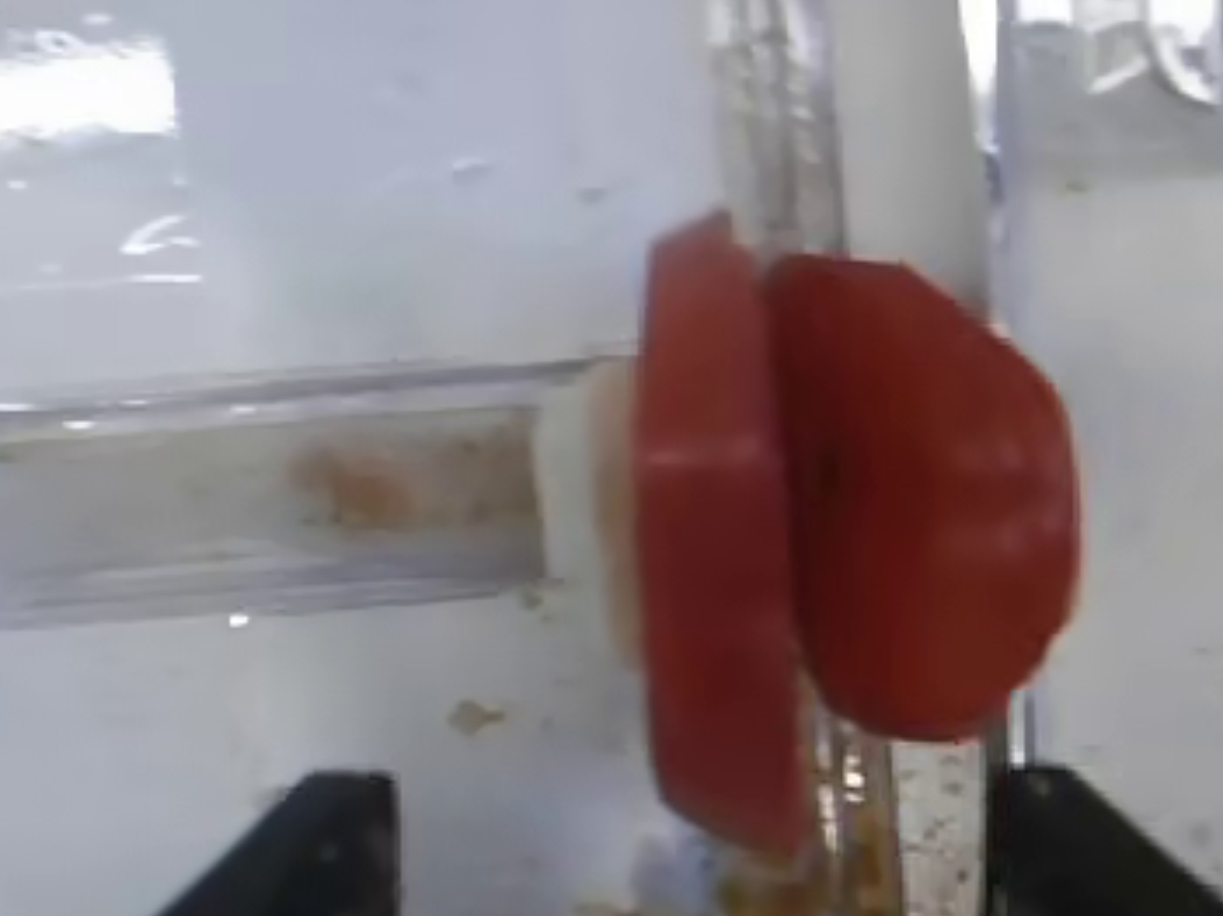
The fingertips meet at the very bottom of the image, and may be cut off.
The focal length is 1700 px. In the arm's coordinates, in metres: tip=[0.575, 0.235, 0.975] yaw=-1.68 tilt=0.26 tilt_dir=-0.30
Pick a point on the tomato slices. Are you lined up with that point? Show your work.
Tomato slices: pixel (851, 527)
Spot straight below the gripper: (651, 659)
Error right in the picture ≈ 0.025 m
Error up in the picture ≈ 0.015 m
Picture right, in the arm's axes = (cos(yaw), sin(yaw)) = (cos(-1.68), sin(-1.68)) = (-0.109, -0.994)
Picture up, in the arm's axes = (-sin(yaw), cos(yaw)) = (0.994, -0.109)
Move = error right * picture right + error up * picture up = 0.025 * (-0.109, -0.994) + 0.015 * (0.994, -0.109) = (0.012, -0.026) m
New position = tip + move = (0.575, 0.235) + (0.012, -0.026) = (0.587, 0.209) m
Distance to move = sqrt(0.012^2 + (-0.026)^2) = 0.029 m
Lined up (within 0.02 m)? 0.029 >= 0.02, so no
